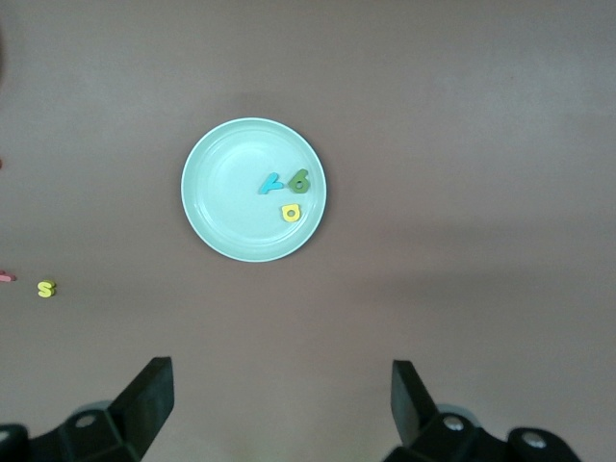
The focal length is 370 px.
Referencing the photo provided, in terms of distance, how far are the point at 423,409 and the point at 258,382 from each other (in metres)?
0.538

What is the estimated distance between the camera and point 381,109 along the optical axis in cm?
51.1

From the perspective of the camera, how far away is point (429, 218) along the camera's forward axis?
546 millimetres

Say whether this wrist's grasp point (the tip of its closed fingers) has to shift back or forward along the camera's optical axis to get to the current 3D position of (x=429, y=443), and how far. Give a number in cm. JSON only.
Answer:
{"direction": "back", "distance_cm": 6.7}

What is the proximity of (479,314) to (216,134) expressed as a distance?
1.561 ft

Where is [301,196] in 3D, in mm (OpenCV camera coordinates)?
(-12, -51, 530)

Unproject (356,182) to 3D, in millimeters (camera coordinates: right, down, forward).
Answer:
(66, -72, 533)

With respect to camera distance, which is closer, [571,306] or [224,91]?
[224,91]

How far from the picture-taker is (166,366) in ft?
0.471

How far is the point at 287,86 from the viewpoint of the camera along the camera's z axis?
0.503 meters

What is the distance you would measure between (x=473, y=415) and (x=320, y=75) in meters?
0.592

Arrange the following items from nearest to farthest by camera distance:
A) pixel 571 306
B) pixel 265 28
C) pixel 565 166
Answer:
pixel 265 28
pixel 565 166
pixel 571 306

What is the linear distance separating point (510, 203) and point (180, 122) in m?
0.486

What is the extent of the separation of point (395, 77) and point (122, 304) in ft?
1.706

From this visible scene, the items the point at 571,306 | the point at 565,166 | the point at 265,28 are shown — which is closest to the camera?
the point at 265,28

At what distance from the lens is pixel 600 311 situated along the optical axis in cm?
58.2

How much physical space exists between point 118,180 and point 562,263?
26.38 inches

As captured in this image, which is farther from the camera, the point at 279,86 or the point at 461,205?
the point at 461,205

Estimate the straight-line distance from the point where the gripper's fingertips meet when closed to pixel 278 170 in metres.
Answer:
0.387

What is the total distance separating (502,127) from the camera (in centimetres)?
51.9

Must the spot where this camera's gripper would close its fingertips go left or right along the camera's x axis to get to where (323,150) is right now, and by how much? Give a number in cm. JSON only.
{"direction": "right", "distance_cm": 3.0}

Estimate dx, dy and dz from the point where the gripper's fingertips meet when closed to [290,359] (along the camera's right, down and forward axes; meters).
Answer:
(-0.021, 0.143, 0.430)

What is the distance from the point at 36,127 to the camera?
51.1 cm

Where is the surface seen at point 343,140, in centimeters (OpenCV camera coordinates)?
(4.6, -12.9, 52.0)

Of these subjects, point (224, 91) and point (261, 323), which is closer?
point (224, 91)

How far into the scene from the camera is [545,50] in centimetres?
49.8

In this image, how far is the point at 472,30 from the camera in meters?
0.491
